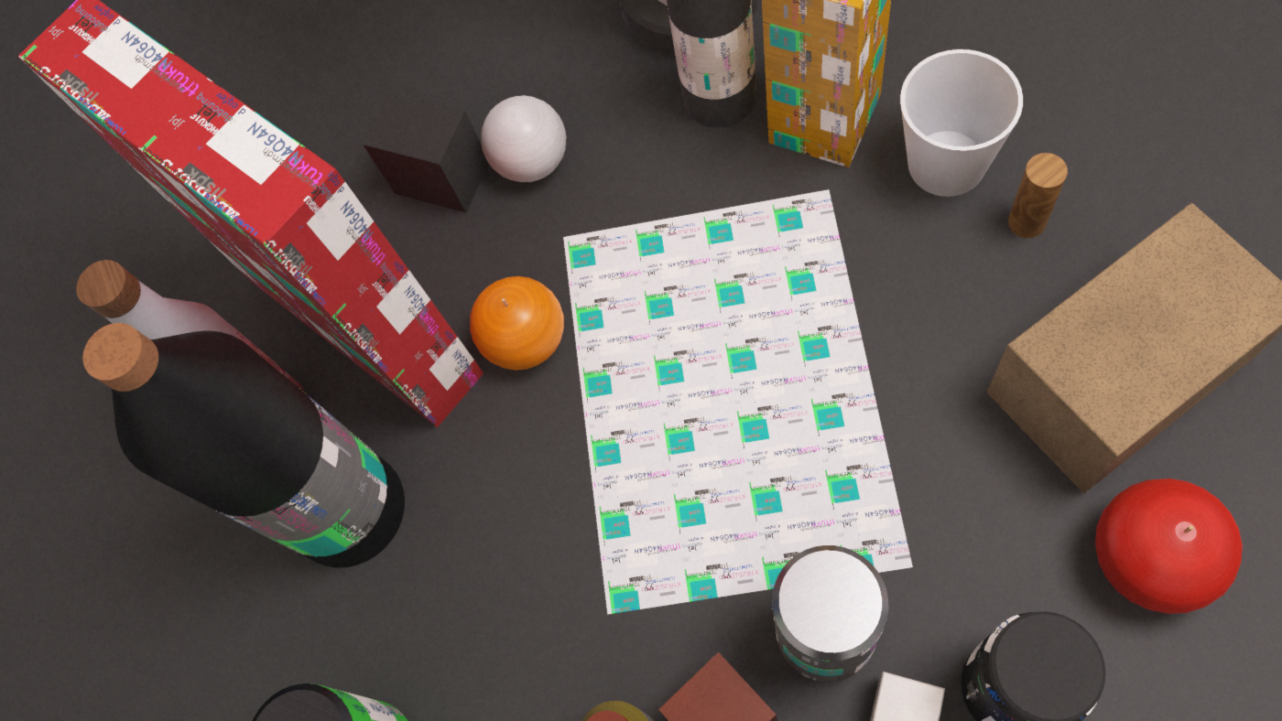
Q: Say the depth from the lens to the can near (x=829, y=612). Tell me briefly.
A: About 65.1cm.
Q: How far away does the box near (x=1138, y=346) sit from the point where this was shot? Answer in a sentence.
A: I'd say 71.7cm.
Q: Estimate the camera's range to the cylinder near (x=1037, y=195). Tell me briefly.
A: Around 79.4cm.
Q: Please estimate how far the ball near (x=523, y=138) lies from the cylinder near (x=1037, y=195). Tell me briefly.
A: Roughly 37.5cm in a straight line.
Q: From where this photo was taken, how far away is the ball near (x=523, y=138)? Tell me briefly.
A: 86.8cm.
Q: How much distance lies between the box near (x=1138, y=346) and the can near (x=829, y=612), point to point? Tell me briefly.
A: Approximately 26.3cm.
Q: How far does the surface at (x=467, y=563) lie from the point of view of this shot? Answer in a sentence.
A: It's about 81.6cm away.
